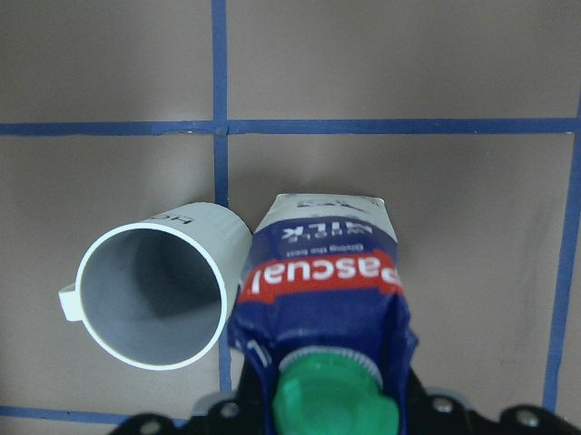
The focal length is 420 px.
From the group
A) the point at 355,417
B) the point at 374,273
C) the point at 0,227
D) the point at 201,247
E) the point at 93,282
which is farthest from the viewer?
the point at 0,227

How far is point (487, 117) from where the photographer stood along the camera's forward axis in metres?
0.277

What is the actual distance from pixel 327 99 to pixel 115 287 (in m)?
0.183

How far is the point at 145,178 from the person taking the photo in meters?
0.306

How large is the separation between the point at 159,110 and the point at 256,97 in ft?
0.230

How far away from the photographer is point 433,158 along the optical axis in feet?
0.935

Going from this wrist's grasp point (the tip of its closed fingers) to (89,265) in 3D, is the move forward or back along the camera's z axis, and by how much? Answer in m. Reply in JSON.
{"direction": "forward", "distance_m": 0.065}

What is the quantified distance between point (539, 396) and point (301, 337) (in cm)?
27.2

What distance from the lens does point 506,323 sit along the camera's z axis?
11.84 inches

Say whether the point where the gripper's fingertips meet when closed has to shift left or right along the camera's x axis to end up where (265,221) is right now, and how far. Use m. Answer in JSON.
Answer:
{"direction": "left", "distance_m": 0.027}

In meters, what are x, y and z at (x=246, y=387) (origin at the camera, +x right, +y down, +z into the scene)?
(-0.014, 0.050, 0.122)

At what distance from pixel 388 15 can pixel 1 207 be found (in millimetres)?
316

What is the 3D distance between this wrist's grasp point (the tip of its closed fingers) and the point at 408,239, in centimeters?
15.9

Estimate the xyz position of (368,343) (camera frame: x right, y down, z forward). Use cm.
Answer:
(2.2, 3.9, 12.8)

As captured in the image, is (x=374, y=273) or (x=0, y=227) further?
(x=0, y=227)

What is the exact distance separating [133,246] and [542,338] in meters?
0.292

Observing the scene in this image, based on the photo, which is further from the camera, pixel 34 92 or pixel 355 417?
pixel 34 92

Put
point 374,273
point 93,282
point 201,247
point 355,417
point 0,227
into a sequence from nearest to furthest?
1. point 355,417
2. point 374,273
3. point 201,247
4. point 93,282
5. point 0,227

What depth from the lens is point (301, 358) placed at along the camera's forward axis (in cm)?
12.2

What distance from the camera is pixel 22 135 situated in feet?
1.014

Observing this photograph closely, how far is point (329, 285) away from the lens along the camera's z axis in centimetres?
13.8

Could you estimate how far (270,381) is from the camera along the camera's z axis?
125 millimetres

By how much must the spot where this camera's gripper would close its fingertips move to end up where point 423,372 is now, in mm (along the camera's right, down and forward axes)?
(85, 58, 154)

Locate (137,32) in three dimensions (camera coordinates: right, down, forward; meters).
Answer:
(-0.109, -0.126, 0.288)

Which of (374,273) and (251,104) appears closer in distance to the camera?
(374,273)

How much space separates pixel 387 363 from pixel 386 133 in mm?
190

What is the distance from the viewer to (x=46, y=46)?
29.5 centimetres
